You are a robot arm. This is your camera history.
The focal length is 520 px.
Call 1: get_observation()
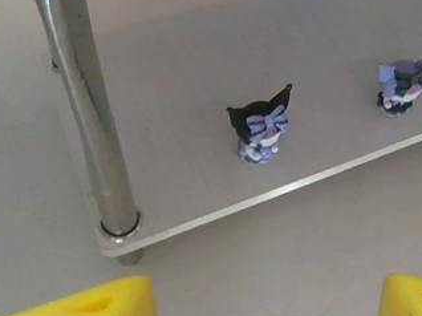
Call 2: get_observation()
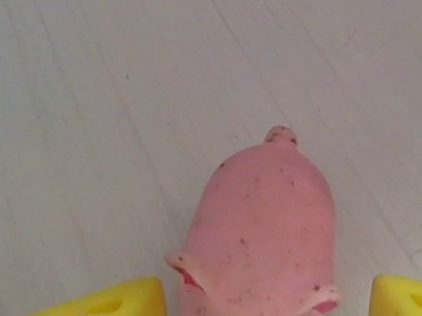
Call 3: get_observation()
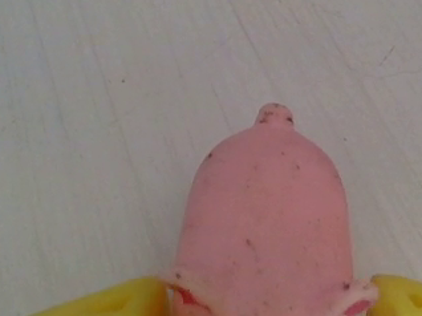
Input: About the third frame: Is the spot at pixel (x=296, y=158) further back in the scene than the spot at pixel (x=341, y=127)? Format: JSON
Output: {"result": false}
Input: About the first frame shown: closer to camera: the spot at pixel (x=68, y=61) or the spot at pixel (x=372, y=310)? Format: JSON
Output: {"result": "spot at pixel (x=68, y=61)"}
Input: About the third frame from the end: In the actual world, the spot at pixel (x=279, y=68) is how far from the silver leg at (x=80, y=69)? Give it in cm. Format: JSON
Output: {"result_cm": 26.9}
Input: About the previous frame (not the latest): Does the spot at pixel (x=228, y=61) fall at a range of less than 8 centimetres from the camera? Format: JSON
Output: {"result": false}
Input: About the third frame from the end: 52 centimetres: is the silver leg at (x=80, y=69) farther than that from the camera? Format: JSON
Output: {"result": false}
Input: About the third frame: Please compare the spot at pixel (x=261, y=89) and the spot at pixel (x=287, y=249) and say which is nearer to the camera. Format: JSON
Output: {"result": "spot at pixel (x=287, y=249)"}
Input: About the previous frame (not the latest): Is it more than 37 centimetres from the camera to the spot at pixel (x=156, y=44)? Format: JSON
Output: {"result": false}
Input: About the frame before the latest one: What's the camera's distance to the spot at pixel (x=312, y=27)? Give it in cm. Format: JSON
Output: {"result_cm": 15.2}
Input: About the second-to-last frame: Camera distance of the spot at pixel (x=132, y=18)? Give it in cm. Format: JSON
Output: {"result_cm": 15.6}
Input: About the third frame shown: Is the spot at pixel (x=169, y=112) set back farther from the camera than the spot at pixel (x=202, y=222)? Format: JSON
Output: {"result": true}
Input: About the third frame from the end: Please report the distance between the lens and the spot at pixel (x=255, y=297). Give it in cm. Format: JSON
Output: {"result_cm": 42.9}
